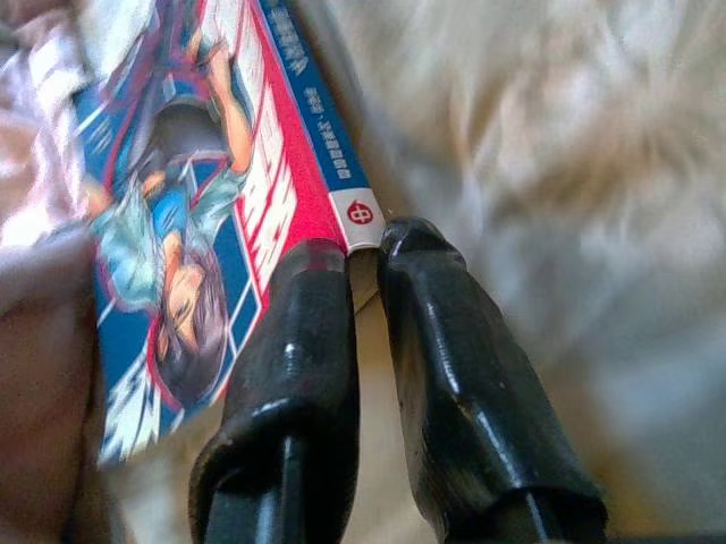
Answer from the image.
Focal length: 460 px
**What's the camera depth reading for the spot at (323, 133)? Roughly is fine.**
I'd estimate 128 mm.

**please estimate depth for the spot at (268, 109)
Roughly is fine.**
150 mm.

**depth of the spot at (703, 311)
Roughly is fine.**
It's 73 mm away.

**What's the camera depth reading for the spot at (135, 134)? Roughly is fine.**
Looks like 239 mm.

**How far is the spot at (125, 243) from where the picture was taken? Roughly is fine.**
200 mm.

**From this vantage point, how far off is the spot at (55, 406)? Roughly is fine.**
The camera is 205 mm from the spot at (55, 406).

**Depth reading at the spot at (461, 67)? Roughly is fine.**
Somewhere near 105 mm.

